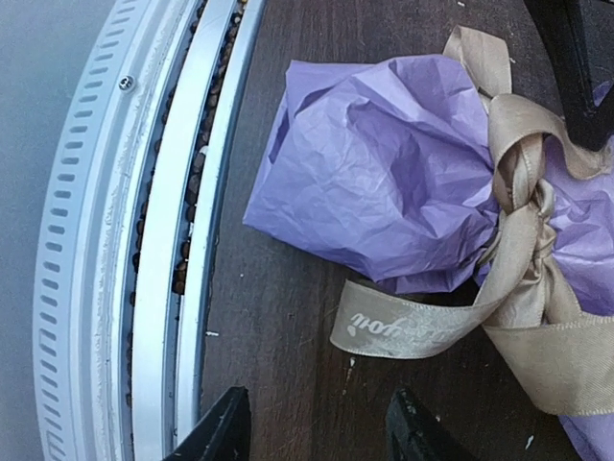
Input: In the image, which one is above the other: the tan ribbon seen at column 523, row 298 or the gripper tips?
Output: In the image, the tan ribbon seen at column 523, row 298 is above the gripper tips.
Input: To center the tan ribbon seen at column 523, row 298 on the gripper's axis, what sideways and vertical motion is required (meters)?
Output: Move the gripper 0.066 m right and 0.031 m up.
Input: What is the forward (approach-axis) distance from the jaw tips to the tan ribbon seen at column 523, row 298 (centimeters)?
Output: That'd be 0.9 cm.
